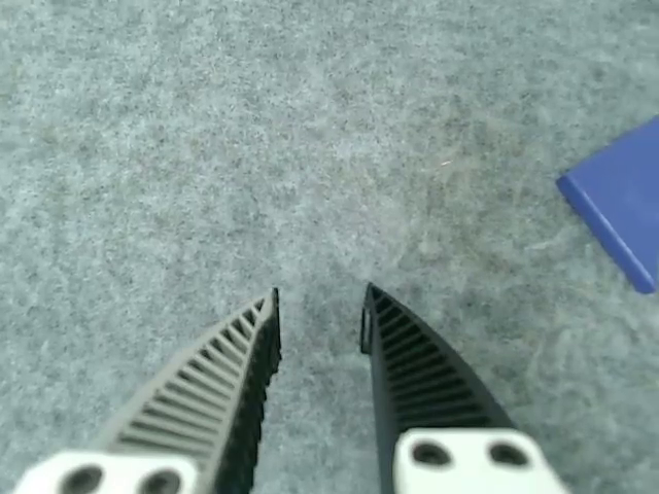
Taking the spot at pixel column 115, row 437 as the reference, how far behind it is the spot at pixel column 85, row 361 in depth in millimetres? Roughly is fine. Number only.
70
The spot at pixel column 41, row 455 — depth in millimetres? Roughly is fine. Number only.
142
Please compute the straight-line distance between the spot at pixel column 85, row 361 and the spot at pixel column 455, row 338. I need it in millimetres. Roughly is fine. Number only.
118
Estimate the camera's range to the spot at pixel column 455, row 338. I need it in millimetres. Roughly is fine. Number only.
149
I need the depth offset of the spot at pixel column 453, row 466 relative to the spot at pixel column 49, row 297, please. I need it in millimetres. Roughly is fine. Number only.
-84
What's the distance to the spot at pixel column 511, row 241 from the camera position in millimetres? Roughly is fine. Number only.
156
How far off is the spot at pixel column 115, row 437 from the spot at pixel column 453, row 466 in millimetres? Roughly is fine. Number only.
56
